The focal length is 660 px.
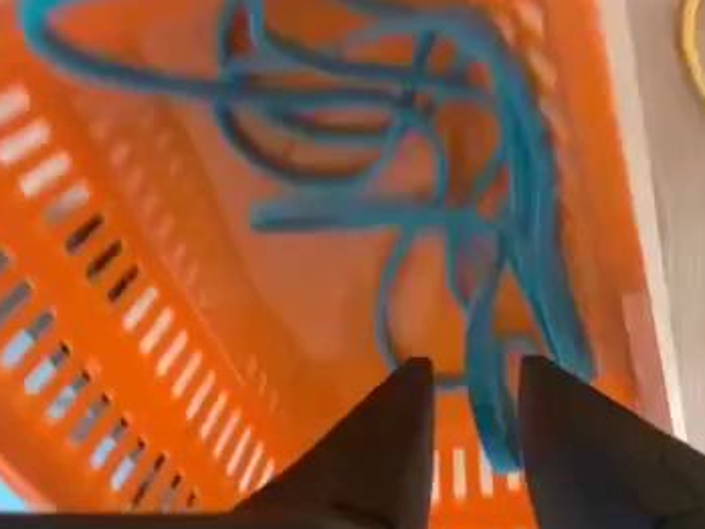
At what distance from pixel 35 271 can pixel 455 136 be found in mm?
84

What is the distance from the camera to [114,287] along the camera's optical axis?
0.146m

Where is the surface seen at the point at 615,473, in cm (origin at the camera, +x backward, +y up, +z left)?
(-6.5, -2.2, -2.7)

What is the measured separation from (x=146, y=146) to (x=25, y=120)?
22mm

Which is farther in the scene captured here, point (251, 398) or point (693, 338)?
point (251, 398)

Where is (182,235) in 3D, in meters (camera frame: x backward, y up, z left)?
(-0.151, 0.007, 0.037)

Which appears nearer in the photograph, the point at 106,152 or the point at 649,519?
the point at 649,519

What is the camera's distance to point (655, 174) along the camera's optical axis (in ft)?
0.419

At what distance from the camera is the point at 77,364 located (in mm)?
134

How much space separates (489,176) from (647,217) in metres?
0.035

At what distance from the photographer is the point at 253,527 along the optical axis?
0.036 meters

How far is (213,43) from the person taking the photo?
0.411 ft

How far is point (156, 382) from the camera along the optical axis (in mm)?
151

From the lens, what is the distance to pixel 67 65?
12.8cm

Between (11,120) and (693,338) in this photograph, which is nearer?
(11,120)

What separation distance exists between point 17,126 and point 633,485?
12.1 cm

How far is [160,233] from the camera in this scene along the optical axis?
15.1 centimetres

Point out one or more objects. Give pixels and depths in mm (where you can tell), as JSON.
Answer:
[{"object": "teal bands", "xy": [370, 124]}, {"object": "bin", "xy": [130, 285], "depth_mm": 149}]
